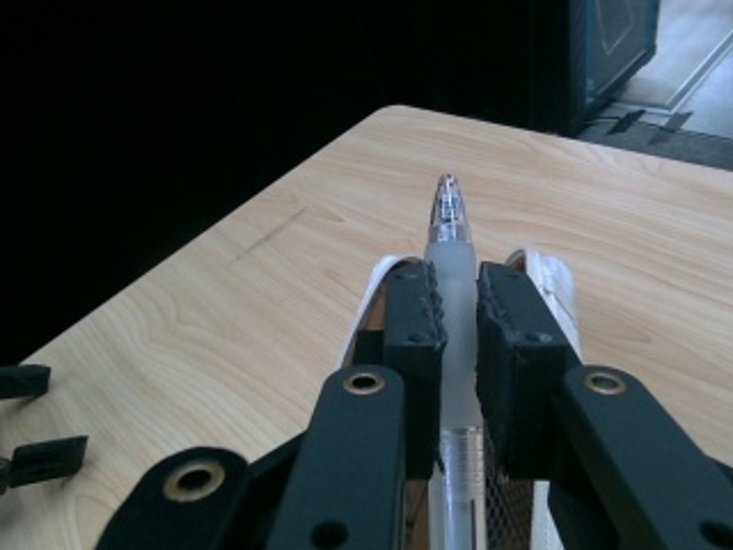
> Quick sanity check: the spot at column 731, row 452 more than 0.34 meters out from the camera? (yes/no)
no
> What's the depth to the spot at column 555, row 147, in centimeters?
45.1 centimeters
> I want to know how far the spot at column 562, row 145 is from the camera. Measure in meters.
0.451 meters
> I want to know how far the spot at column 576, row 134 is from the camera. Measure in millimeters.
1478 millimeters
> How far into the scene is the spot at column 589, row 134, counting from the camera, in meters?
1.519 meters
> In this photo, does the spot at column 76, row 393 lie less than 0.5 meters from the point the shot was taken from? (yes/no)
yes
